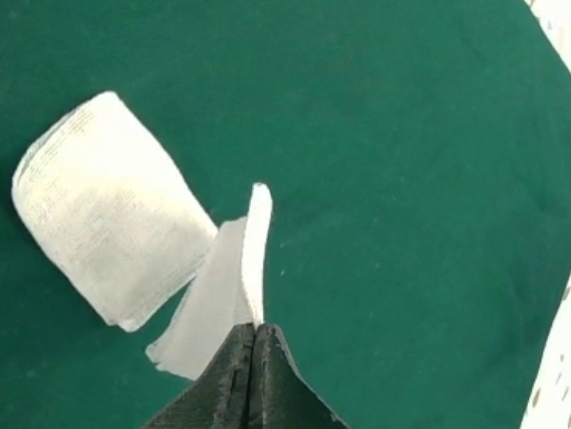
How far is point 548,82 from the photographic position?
1.342 ft

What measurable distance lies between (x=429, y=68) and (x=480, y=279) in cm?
15.0

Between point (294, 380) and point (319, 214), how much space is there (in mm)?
165

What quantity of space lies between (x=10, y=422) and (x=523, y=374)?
39.7 centimetres

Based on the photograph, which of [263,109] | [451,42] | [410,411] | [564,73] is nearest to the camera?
[263,109]

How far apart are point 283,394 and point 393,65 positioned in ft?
0.72

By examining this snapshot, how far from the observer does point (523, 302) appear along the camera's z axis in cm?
44.2

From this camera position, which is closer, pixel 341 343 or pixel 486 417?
pixel 341 343

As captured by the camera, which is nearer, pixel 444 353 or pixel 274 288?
pixel 274 288

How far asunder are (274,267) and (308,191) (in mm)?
36

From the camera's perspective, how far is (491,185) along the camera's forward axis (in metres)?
0.38

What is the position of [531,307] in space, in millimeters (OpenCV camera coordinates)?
(187, 71, 453)

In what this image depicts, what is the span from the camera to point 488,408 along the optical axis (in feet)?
1.41

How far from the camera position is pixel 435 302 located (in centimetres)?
35.1

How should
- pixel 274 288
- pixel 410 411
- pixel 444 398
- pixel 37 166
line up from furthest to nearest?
pixel 444 398 > pixel 410 411 > pixel 274 288 > pixel 37 166

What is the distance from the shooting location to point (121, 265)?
7.65 inches

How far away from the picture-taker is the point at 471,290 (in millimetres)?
380

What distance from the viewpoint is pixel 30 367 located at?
0.603ft

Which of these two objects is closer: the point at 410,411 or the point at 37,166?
the point at 37,166

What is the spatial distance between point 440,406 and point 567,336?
0.22 metres

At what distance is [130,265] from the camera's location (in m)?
0.20

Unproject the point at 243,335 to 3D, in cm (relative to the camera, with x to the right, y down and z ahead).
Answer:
(-0.9, 2.7, 13.3)

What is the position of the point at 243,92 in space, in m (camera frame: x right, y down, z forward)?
(-0.015, -0.045, 0.225)
